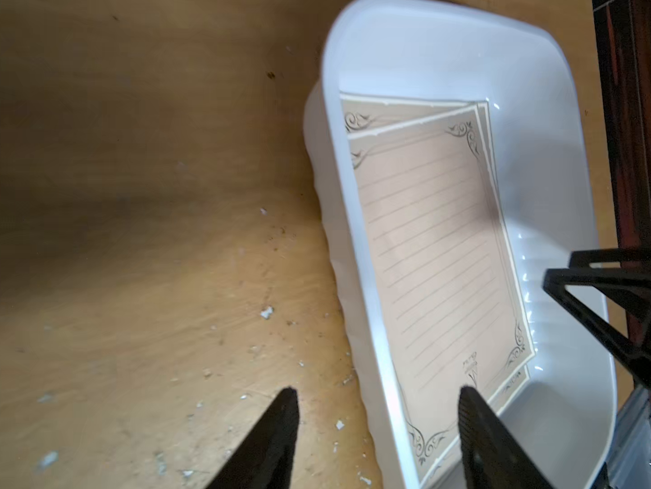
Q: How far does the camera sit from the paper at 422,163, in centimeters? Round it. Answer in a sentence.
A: The paper at 422,163 appears at a camera distance of 25 cm.
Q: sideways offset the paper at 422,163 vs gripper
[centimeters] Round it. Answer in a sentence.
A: Lining my fingers up with the paper at 422,163 takes a sideways move of 4 cm to the right.
